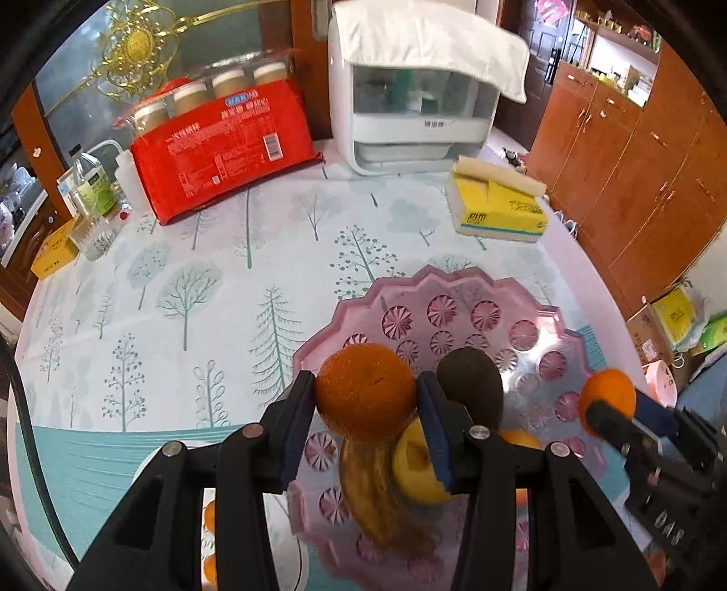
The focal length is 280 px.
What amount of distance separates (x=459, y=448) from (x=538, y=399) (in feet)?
0.669

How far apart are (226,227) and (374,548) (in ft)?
1.347

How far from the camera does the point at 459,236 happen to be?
1.153ft

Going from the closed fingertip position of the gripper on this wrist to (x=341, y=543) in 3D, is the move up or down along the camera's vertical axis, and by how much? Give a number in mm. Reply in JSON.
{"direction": "down", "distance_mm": 118}

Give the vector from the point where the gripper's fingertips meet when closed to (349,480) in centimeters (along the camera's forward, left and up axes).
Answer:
(2.7, 0.8, -7.8)

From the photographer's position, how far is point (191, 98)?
0.874ft

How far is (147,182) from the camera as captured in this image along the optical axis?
0.981ft

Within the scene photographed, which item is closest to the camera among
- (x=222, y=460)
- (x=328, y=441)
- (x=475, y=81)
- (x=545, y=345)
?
(x=222, y=460)

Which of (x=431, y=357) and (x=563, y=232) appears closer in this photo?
(x=431, y=357)

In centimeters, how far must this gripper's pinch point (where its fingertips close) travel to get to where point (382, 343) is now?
10.4

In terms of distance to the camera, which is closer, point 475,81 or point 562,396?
point 562,396

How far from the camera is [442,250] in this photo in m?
0.337

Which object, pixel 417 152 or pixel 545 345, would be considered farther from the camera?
pixel 417 152

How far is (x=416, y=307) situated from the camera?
0.238 metres

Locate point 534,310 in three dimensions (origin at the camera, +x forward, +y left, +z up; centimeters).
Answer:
(22.3, -15.9, -0.2)

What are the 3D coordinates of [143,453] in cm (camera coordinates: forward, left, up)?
(19.8, 23.1, -15.4)

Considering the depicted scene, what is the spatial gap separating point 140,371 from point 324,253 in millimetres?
268

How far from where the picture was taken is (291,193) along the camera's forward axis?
1.296ft

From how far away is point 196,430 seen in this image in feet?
0.719

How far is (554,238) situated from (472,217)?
0.174 metres

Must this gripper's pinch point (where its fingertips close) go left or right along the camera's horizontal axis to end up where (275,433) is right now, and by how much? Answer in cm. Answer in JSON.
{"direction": "left", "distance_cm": 2.7}

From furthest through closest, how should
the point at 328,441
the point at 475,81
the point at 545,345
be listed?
the point at 475,81
the point at 545,345
the point at 328,441

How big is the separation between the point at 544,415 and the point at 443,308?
0.144 metres

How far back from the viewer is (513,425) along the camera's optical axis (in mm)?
219

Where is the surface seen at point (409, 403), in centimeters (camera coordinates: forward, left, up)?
(11.1, -2.0, -4.0)

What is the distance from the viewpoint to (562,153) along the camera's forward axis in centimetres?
130.6

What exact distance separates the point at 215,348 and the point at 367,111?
353mm
